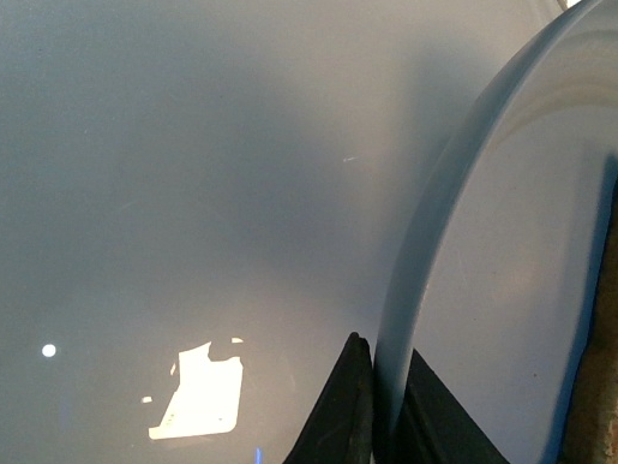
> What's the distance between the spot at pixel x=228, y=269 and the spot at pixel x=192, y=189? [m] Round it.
Estimated: 0.06m.
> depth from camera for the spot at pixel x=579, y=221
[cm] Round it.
It's 14cm away.
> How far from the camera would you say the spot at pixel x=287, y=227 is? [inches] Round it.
Close to 14in.
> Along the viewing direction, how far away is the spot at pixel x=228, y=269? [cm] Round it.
34cm.
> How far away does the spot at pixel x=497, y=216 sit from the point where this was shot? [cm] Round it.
About 12cm.
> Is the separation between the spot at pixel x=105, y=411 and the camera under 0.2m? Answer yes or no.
No.
